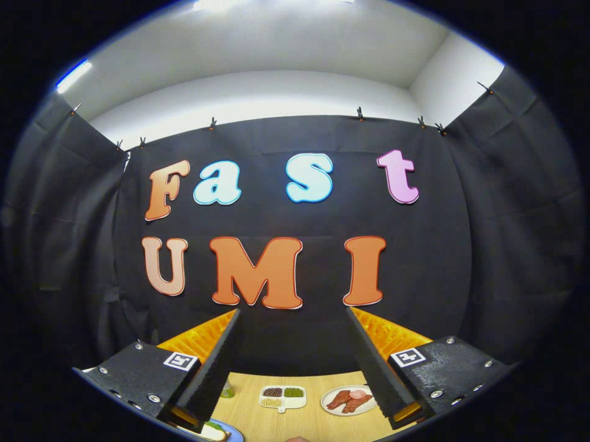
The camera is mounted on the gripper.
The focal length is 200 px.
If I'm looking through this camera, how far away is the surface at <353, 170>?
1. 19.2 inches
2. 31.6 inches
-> 2
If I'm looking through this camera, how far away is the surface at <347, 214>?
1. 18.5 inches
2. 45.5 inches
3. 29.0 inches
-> 3
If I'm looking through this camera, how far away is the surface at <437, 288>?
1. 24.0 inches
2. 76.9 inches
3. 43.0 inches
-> 1
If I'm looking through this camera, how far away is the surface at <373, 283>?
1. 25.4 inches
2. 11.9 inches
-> 1
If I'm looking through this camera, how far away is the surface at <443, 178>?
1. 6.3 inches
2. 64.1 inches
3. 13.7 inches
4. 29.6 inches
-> 4
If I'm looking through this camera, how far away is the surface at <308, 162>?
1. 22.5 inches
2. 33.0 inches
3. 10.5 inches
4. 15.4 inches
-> 2
